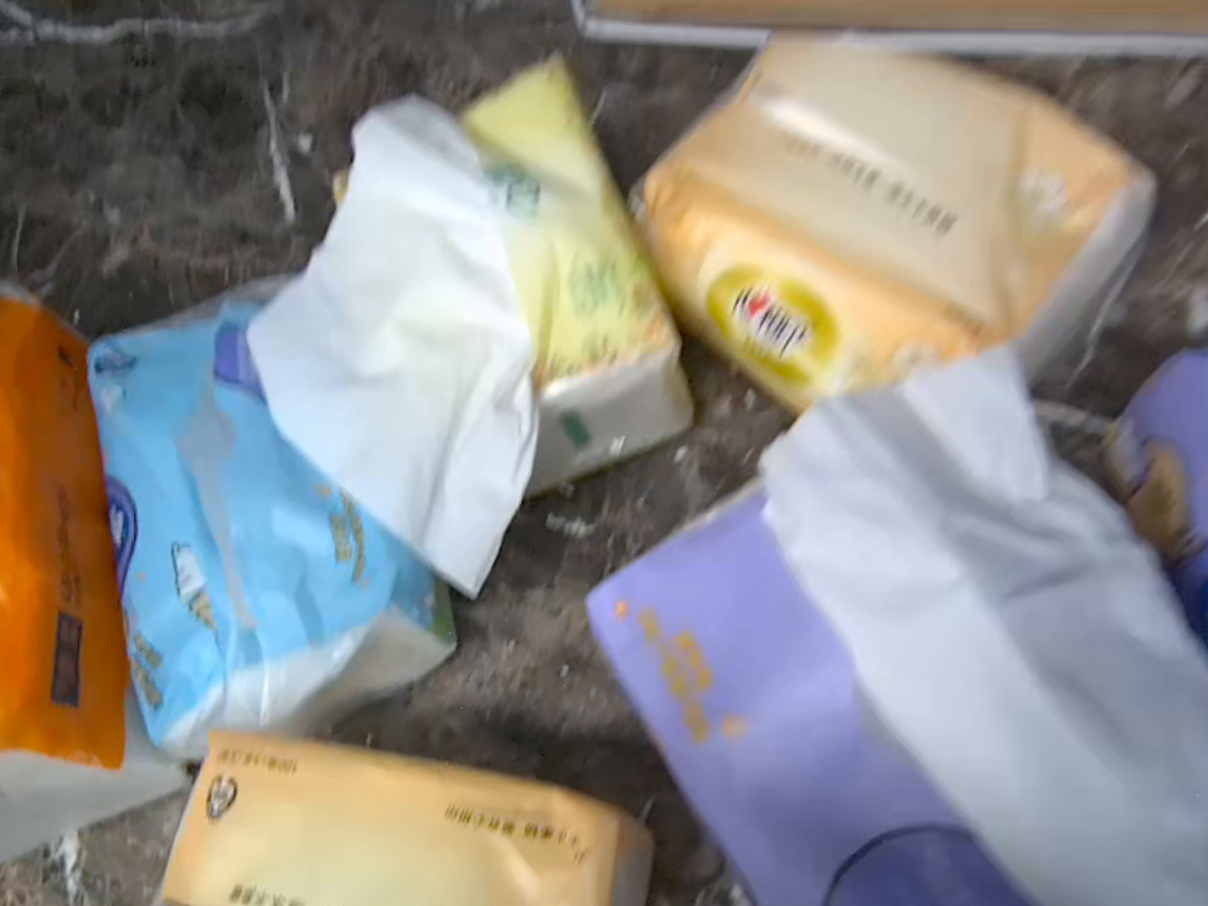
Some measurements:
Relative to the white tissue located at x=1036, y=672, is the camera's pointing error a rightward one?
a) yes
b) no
b) no
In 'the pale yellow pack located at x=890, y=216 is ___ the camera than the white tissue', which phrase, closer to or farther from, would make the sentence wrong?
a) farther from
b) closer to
b) closer to
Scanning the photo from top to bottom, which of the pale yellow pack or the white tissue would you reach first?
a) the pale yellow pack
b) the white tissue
a) the pale yellow pack
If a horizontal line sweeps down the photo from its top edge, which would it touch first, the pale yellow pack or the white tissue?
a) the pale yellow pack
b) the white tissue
a) the pale yellow pack
